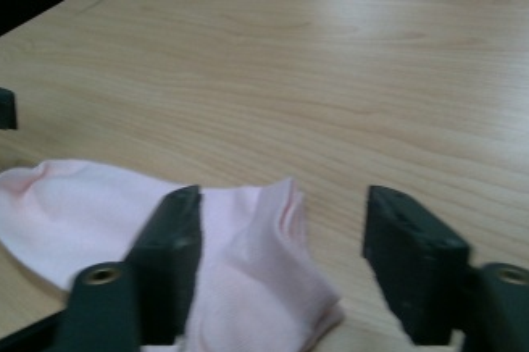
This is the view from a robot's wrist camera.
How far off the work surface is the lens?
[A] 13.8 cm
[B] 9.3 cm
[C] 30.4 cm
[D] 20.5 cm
[A]
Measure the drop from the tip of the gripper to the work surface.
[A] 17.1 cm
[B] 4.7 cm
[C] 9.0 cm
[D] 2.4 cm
[B]
